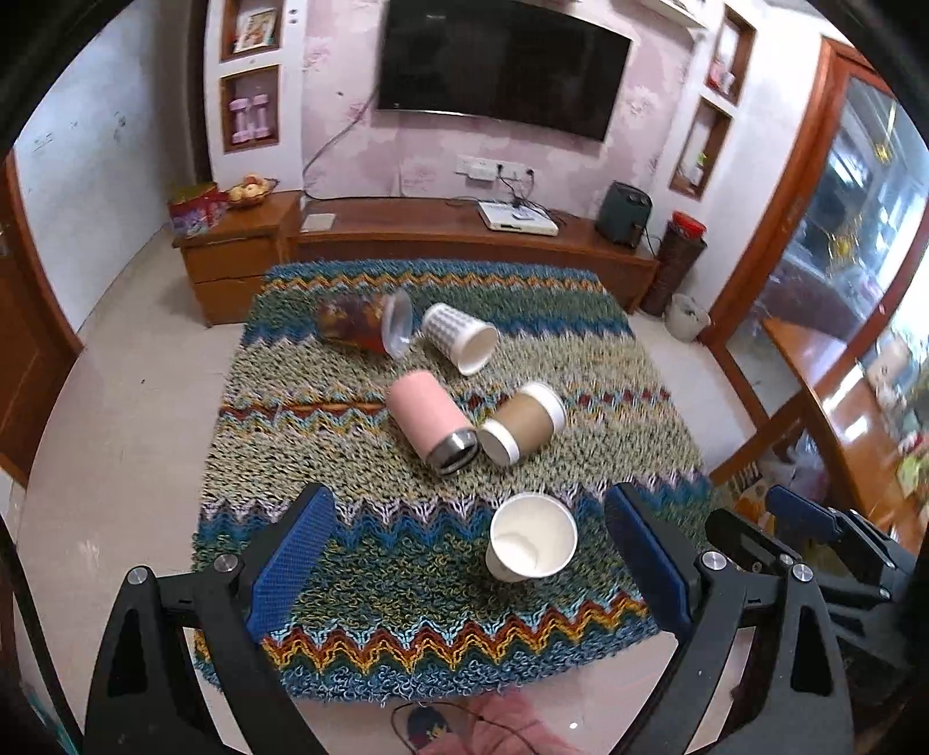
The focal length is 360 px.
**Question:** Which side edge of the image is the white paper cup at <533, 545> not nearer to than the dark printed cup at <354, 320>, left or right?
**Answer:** left

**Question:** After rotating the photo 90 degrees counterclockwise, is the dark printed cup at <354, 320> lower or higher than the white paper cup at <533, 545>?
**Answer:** lower

